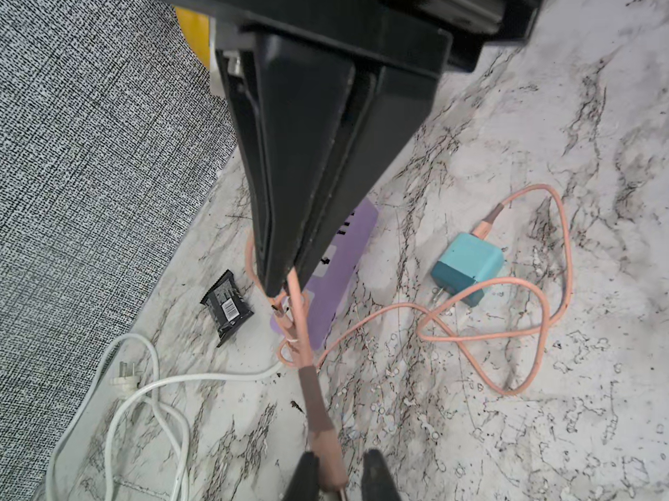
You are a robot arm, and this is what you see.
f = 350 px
Counting objects from the left edge of the photo, would the teal cube charger be counted before the purple power strip?
no
To bring the teal cube charger and the gripper together by moving only the teal cube charger, which way should it go in the camera view: right or left?
left
